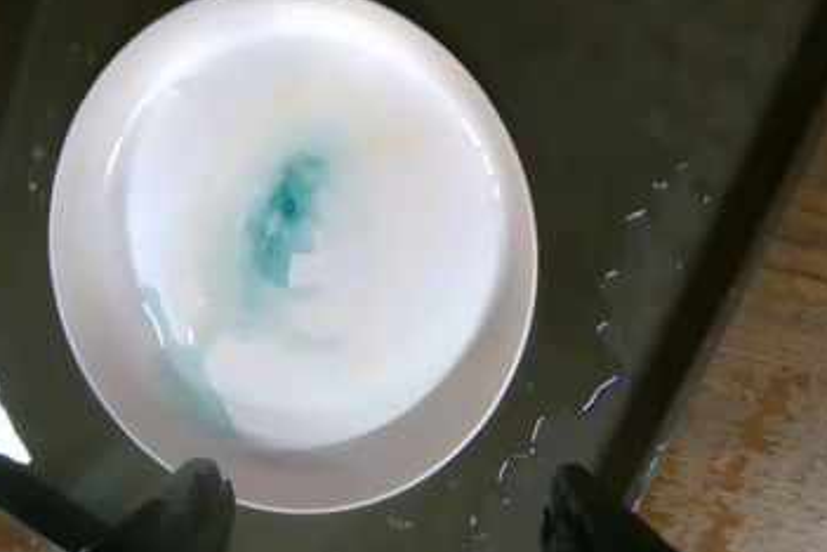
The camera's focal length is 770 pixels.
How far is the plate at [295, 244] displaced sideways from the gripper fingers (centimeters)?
left 3.3 centimeters
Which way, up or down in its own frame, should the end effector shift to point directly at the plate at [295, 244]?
down
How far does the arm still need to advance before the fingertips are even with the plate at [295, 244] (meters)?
0.187 meters
